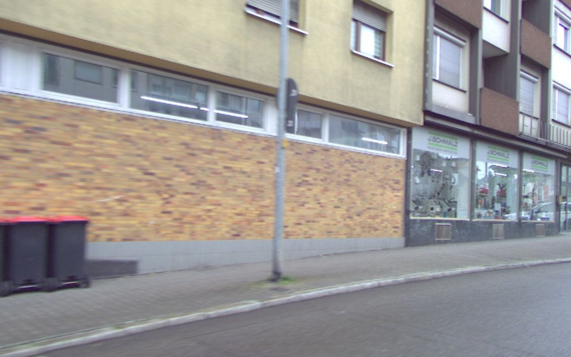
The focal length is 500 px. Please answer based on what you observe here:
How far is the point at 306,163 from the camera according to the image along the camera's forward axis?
11.5 meters

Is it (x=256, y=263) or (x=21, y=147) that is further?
(x=256, y=263)

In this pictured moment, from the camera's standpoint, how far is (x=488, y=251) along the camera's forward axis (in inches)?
549

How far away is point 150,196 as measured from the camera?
877 cm

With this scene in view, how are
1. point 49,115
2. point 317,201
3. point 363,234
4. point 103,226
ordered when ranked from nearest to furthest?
point 49,115, point 103,226, point 317,201, point 363,234

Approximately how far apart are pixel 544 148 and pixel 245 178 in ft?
49.0

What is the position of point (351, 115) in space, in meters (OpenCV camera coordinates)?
(1.64, -1.52, 12.65)

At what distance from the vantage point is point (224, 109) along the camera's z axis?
1226cm

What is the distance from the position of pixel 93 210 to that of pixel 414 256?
7.46 metres

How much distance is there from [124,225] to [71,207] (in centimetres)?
95

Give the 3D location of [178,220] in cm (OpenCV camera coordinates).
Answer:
(-201, 75, 917)

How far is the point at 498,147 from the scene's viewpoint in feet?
59.7

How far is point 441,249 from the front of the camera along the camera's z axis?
1397 centimetres

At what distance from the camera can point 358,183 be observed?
42.0 feet

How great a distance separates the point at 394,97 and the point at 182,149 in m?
6.40

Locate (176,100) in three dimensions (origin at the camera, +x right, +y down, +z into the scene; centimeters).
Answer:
(-248, -169, 1123)

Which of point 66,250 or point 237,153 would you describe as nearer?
point 66,250

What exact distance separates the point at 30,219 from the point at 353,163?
802 centimetres

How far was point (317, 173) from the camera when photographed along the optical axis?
11763 millimetres

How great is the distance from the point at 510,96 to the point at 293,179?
10.1 meters

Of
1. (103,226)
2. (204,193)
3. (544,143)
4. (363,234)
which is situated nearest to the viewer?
(103,226)

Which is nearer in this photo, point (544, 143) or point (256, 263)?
point (256, 263)

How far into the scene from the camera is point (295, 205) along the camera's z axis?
11248 millimetres
